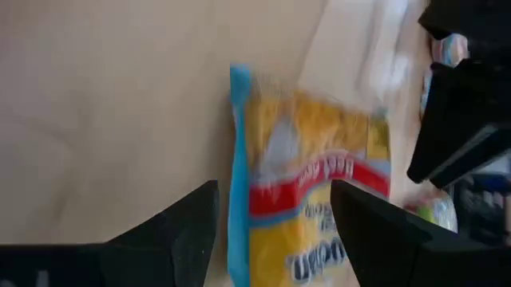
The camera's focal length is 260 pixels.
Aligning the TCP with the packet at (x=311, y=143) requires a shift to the right.
